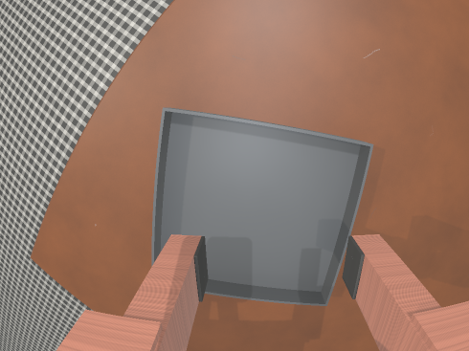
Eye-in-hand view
1. In the wrist image, what vertical offset does pixel column 426, row 95 have from the end effector's pointing axis? Use a full sentence.
In the tool frame, the up-or-down offset from the tool line to pixel column 426, row 95 is 0.082 m up.
2. Alignment to pixel column 346, row 175, two components please: lateral and vertical. Use a full sentence.
Getting the TCP in line with pixel column 346, row 175 takes 0.061 m right and 0.014 m up.
3. How much does the wrist need to advance for the fingertips to be even with the tray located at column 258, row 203? Use a full sentence.
For the fingertips to be even with the tray, the arm must advance 0.095 m.
4. How big is the sideways gap from the hand to the tray, and which way? Use a full sentence.
The side offset from the fingertips to the tray works out to 0.007 m left.
5. Lateral offset, tool tip to pixel column 426, row 95? Use a full sentence.
To line the gripper up with pixel column 426, row 95, it needs to move 0.134 m right.
6. Along the tool's pointing axis, how far past the tip is pixel column 346, row 175? Use a full sentence.
Along where the gripper points, the separation between its tips and pixel column 346, row 175 is 0.097 m.
7. How much approach distance remains between the fingertips and pixel column 426, row 95? Use a full sentence.
The axial distance from the jaws to pixel column 426, row 95 is 0.103 m.
